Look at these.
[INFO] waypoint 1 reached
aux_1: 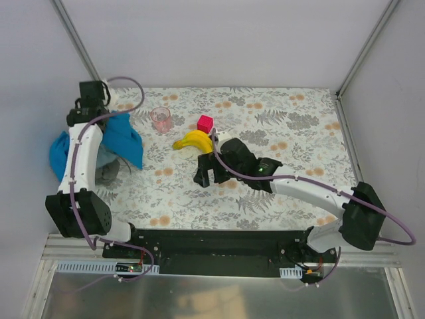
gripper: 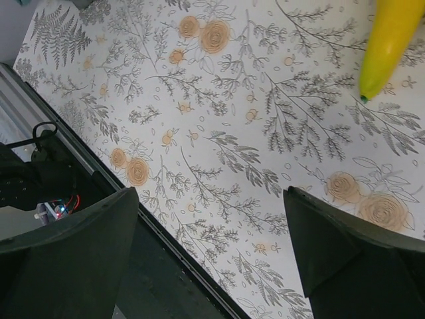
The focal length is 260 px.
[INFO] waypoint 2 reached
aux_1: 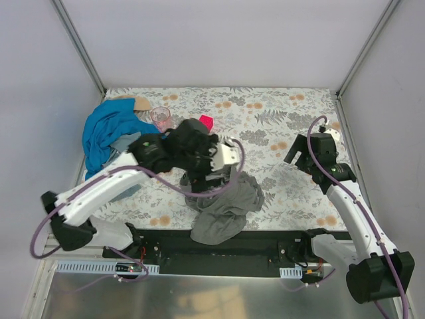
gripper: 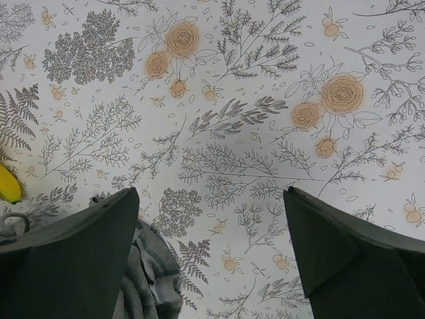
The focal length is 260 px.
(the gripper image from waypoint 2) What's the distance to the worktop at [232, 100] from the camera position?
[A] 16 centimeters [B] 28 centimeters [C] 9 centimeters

B

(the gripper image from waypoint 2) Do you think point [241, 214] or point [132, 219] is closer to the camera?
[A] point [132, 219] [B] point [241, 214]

A

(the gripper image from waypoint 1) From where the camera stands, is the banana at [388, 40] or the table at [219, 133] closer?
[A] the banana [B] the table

A

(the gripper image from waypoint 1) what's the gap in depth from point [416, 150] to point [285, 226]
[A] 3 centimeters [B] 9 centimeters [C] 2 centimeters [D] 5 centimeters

D

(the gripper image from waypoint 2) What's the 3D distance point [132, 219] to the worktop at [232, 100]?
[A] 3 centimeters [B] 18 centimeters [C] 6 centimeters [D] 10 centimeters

B

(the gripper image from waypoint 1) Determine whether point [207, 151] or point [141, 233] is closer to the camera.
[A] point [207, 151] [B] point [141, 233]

A

